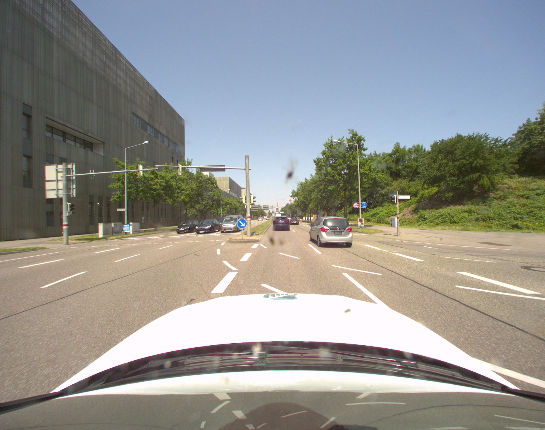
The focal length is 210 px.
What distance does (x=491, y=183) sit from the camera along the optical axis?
21.4 metres

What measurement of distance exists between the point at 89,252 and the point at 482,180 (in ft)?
109

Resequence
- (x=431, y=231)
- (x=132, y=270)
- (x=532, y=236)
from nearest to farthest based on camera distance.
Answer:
(x=132, y=270) → (x=532, y=236) → (x=431, y=231)

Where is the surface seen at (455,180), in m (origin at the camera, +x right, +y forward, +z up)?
(20.39, 22.68, 3.76)

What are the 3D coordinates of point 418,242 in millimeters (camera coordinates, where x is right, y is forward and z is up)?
(8738, 12231, -1626)

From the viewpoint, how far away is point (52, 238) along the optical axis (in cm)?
2083

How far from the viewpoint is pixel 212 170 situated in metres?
16.3

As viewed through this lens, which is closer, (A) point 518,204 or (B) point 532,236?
(B) point 532,236

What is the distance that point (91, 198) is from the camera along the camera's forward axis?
26.8 m

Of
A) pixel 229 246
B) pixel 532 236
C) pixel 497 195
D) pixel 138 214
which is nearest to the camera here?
pixel 229 246

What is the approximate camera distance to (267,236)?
54.2 ft

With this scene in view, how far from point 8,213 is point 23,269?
60.6 feet

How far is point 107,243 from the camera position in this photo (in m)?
15.4

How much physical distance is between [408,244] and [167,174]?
29.1 metres

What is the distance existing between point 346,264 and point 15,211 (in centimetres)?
2844

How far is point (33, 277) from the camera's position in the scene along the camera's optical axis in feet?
20.2

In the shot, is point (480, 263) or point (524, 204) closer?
point (480, 263)

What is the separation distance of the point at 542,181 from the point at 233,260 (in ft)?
120

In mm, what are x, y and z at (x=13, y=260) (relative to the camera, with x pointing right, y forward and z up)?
(-11561, 9575, -2023)

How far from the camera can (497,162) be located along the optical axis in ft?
66.1

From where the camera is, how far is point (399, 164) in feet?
122

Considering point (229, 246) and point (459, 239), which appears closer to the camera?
point (229, 246)

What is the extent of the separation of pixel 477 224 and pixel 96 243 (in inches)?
1277
